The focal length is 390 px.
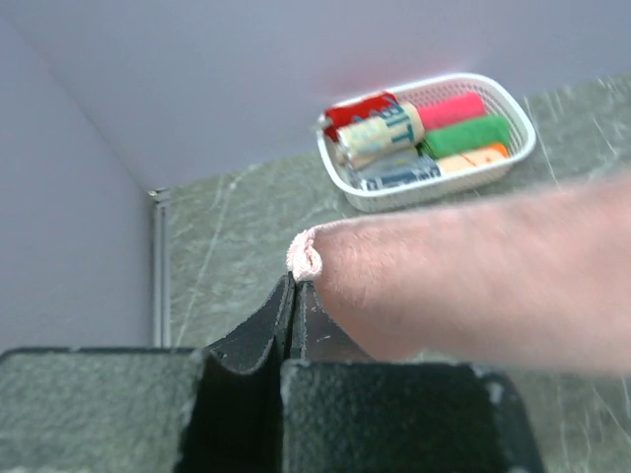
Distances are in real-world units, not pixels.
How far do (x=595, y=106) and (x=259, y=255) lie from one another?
2.389ft

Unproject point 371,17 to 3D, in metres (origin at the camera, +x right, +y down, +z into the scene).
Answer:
(0.092, -0.357, 0.615)

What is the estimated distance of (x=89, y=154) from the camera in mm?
624

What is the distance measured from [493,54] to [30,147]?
77.3 cm

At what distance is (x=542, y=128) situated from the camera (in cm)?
75.5

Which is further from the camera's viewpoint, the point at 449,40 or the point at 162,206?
the point at 162,206

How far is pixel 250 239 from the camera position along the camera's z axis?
0.709 m

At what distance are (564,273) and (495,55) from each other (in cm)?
67.6

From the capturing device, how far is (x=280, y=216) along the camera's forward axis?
2.387 feet

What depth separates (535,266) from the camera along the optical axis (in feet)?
0.638

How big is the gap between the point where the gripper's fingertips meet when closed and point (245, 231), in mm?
584

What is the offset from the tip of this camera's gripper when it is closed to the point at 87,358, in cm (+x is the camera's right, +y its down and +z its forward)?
(-1.4, -0.7, -11.5)

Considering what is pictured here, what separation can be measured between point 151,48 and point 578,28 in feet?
2.477

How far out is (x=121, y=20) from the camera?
1.784 feet

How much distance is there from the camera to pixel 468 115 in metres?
0.710

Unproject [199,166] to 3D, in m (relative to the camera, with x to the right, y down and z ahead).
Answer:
(-0.233, -0.149, 0.786)

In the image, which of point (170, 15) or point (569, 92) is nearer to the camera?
point (170, 15)

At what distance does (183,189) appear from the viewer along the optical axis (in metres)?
0.798

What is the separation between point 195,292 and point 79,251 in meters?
0.196

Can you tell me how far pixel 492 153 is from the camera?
664 mm

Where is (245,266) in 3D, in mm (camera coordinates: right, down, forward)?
(-121, 48, 680)

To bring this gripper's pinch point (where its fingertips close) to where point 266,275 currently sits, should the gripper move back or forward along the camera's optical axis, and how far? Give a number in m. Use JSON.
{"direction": "forward", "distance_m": 0.516}

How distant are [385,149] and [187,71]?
13.88 inches

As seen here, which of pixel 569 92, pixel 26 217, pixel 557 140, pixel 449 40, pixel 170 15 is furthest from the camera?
pixel 569 92

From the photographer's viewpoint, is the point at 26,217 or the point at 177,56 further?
the point at 177,56

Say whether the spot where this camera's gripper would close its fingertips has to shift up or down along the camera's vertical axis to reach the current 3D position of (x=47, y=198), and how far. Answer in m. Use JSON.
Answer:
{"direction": "up", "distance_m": 0.070}

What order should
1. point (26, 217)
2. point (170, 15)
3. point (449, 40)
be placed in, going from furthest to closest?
1. point (449, 40)
2. point (170, 15)
3. point (26, 217)
